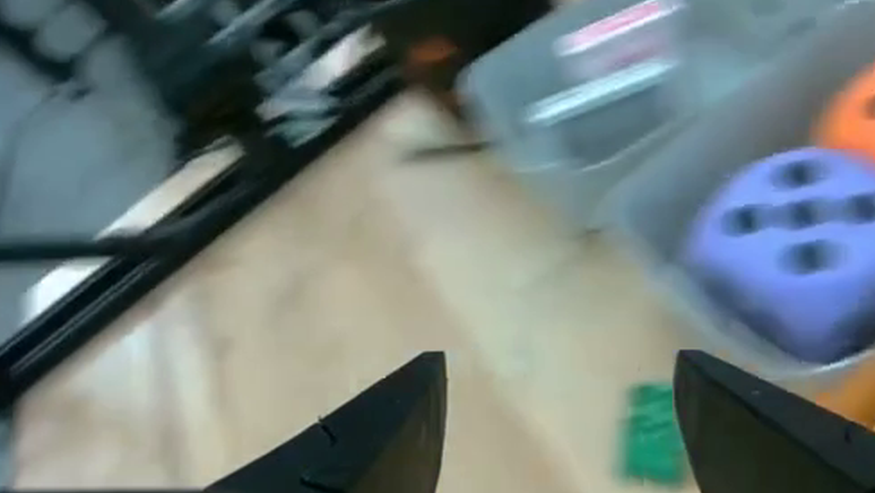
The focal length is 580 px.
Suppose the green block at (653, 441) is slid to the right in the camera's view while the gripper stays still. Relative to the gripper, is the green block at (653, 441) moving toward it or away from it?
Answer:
Away from it
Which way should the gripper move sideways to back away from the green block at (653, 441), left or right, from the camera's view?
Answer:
Left
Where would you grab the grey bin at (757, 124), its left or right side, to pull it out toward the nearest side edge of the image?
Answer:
Right
